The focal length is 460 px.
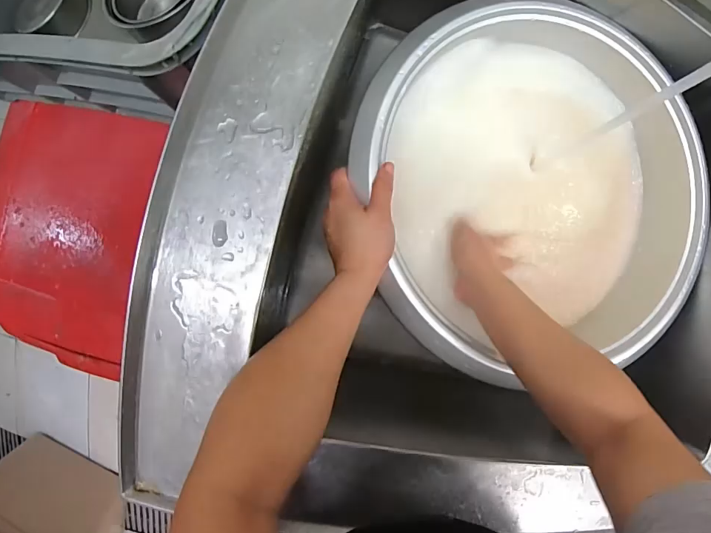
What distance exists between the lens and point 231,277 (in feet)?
1.08

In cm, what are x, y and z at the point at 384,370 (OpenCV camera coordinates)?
(4.4, 16.2, 70.3)

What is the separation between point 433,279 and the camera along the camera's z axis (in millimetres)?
476

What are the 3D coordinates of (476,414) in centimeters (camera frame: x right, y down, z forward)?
(19.3, 24.3, 70.2)

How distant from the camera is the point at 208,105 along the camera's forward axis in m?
0.32

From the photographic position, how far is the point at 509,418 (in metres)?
0.70

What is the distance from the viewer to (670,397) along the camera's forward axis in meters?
0.47

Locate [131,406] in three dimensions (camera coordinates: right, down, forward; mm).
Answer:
(-184, 100, 317)

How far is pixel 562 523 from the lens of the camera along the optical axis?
0.36 meters

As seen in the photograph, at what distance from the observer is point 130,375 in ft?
1.04

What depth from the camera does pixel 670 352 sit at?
496mm

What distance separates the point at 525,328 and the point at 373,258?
14.6 cm

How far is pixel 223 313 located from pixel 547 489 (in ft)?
1.06

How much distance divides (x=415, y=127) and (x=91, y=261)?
0.50 meters

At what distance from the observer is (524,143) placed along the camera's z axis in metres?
0.54

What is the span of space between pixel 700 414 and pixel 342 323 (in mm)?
446
